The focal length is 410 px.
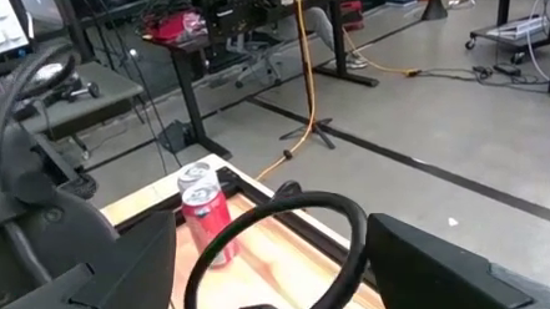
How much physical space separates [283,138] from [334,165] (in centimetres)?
52.1

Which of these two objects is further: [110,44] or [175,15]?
[110,44]

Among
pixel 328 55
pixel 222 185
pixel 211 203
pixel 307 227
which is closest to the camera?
pixel 211 203

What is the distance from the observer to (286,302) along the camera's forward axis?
1.804ft

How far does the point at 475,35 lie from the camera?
353.7cm

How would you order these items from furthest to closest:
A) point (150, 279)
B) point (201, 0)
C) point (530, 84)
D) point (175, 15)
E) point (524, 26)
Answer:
point (524, 26), point (530, 84), point (175, 15), point (201, 0), point (150, 279)

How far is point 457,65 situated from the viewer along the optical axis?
339.2 centimetres

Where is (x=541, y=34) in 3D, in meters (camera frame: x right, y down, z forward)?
(2.058, -0.932, 3.278)

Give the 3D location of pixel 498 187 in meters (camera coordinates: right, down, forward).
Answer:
(1.062, 0.159, 2.006)

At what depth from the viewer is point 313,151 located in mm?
2600

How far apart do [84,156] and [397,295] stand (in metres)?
3.40

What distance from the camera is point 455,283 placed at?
0.07m

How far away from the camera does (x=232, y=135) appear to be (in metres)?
3.00

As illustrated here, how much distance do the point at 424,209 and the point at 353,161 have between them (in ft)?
1.89

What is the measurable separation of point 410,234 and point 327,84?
11.686ft

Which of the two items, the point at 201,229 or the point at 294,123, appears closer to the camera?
the point at 201,229

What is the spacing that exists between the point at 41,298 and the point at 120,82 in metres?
1.14

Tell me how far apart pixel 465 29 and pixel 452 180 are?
258.9cm

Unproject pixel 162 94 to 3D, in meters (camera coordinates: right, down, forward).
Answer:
(-1.037, -0.558, 3.659)

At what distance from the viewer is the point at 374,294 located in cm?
53.8

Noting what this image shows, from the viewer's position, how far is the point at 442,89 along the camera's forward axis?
3.06 metres

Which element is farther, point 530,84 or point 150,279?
point 530,84

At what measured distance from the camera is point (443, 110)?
2.78 m
